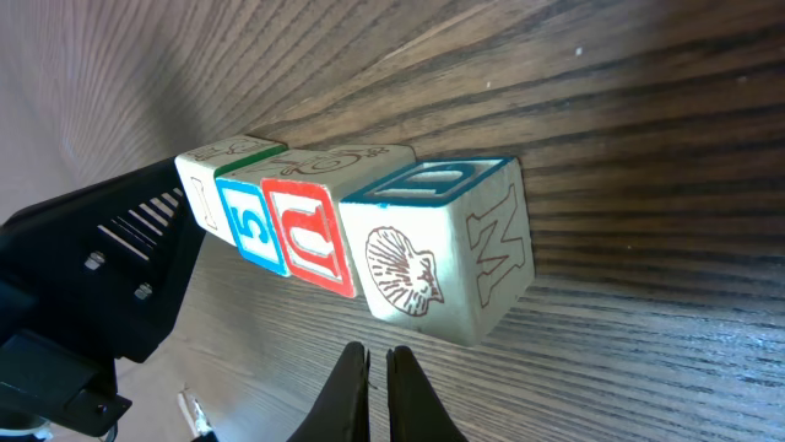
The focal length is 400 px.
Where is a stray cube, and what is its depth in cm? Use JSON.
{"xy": [437, 220], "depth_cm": 7.1}
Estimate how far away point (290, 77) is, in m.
0.129
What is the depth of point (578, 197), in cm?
8.1
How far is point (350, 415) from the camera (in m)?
0.062
